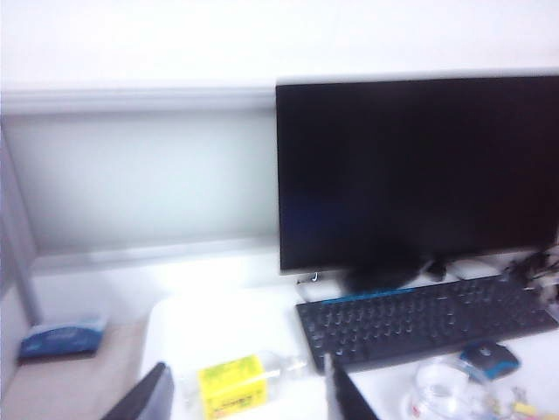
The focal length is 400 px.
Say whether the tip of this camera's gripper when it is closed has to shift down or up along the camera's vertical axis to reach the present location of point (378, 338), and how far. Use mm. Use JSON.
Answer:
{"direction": "down", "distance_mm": 165}

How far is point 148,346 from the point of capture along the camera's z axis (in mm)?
654

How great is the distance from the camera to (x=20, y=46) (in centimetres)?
57.8

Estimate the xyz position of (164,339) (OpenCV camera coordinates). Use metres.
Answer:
(-0.205, 0.216, 0.669)

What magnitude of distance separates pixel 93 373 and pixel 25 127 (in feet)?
1.37

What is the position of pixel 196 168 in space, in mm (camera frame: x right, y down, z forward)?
(-162, -77, 714)

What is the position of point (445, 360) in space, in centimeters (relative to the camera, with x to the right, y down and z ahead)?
(24.0, 22.7, 60.6)

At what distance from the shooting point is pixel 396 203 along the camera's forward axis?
67.6 centimetres

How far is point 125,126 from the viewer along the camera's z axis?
0.66 m

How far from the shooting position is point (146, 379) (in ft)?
0.28

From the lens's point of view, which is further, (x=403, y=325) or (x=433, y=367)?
(x=403, y=325)

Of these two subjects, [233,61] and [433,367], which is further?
[233,61]

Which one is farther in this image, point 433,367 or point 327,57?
point 327,57

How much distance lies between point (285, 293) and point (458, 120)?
441 millimetres

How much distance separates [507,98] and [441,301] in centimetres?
35.5

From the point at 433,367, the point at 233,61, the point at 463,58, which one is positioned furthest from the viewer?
the point at 463,58

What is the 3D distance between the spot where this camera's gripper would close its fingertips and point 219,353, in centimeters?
58.6

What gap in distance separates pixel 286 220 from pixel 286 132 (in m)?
0.15

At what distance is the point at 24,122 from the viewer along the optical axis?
0.63m

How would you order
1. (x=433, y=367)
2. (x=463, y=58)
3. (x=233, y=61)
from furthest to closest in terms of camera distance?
(x=463, y=58) → (x=233, y=61) → (x=433, y=367)

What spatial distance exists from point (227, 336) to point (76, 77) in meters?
0.48

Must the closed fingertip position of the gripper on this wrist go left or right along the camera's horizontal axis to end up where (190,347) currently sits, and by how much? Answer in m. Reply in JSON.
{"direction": "left", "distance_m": 0.148}

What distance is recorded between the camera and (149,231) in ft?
2.45

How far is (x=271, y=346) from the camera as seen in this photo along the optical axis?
0.66 meters

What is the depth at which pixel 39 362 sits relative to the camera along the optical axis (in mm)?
692

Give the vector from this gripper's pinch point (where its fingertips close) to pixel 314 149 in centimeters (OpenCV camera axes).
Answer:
(5.0, -13.2, 50.8)

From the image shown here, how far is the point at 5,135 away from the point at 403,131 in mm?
626
